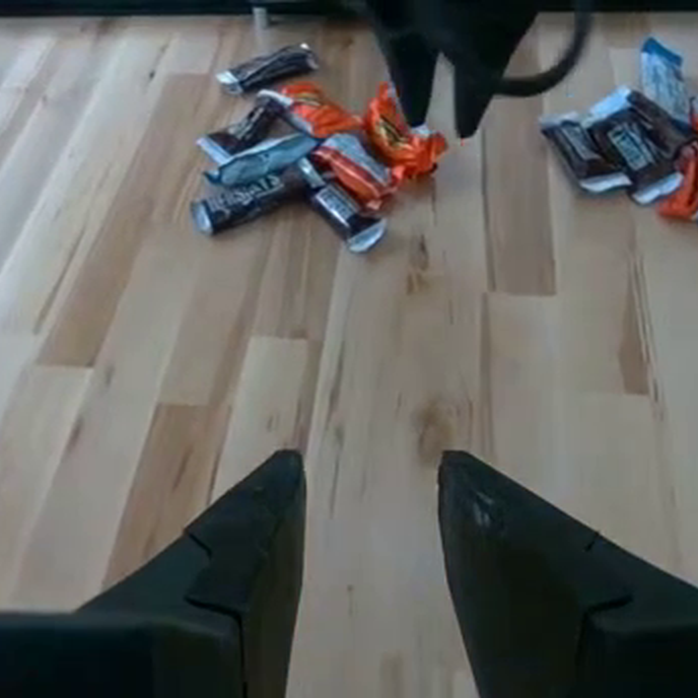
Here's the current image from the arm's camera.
Q: How far ahead of the fingertips, along the gripper's axis, is the piles @ (305, 157)? Roughly is fine.
A: 38 cm
Q: Left or right: which way must the jaws travel to line up with the piles @ (305, 157)?
A: left
Q: In the wrist-mounted camera's frame, is an up or a down shift needed to point at the piles @ (305, 157)?
A: up
